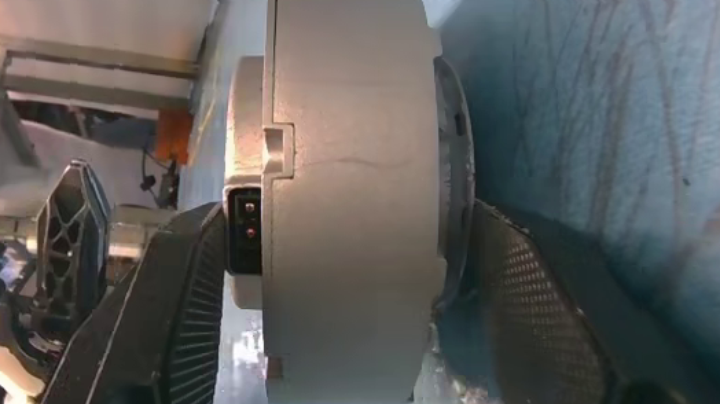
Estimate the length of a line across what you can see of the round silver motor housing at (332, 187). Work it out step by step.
Real span ≈ 4.5 cm
Endpoints: (226, 185), (471, 190)
Span in pixels = √((471 − 226)² + (190 − 185)²) = 245 px
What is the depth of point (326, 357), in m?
0.095
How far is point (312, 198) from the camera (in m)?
0.086
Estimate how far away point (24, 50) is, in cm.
98.7
